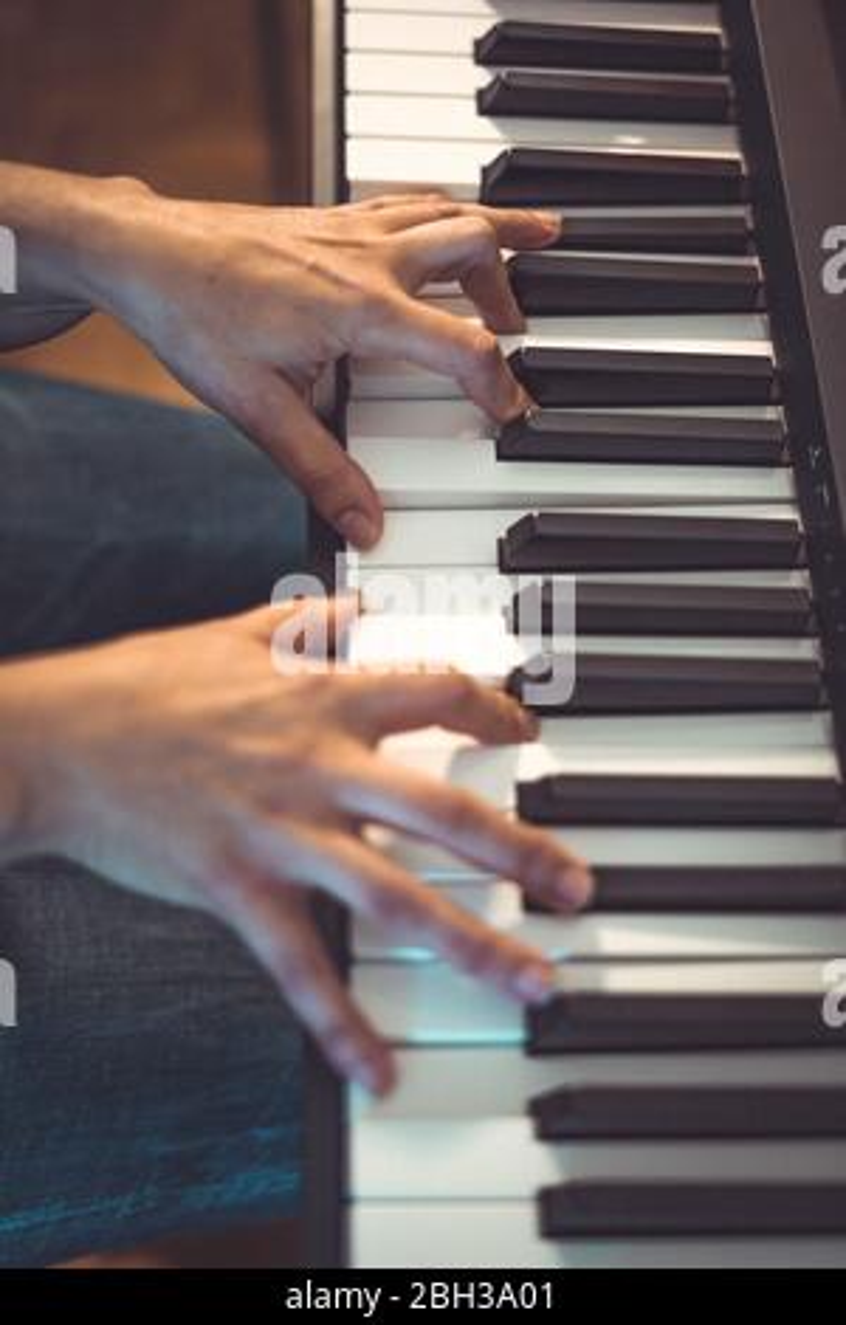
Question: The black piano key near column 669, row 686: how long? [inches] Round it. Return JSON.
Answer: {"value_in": 4}

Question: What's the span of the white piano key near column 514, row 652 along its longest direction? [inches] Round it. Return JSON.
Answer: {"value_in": 6}

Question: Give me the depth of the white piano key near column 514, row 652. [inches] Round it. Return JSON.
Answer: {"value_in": 28}

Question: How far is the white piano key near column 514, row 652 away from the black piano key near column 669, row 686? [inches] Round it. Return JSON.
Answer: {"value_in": 2}

